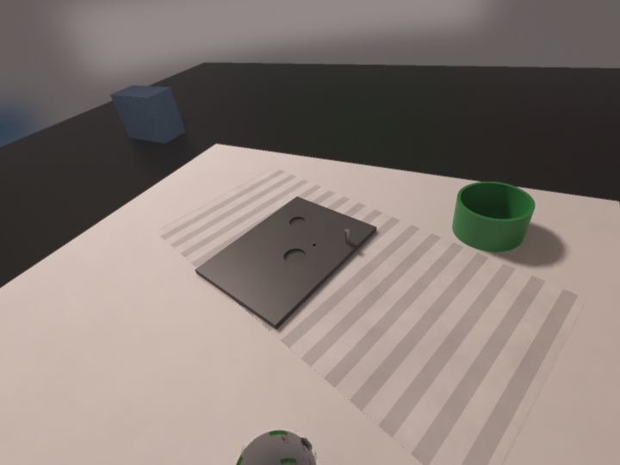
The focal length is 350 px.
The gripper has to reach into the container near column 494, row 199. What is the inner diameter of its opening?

8.6 cm

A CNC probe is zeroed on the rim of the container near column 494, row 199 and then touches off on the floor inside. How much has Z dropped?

4.9 cm

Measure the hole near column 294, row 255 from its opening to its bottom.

0.5 cm

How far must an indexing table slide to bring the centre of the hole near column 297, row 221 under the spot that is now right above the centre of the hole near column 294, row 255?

8.0 cm

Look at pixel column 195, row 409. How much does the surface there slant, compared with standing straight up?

90 degrees

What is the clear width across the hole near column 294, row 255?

3.1 cm

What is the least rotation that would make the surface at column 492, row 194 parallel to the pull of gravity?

0 degrees

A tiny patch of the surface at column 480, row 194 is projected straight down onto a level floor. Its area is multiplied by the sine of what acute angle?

0 degrees

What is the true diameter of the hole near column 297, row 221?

2.6 cm

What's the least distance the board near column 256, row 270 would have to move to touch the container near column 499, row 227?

10.8 cm

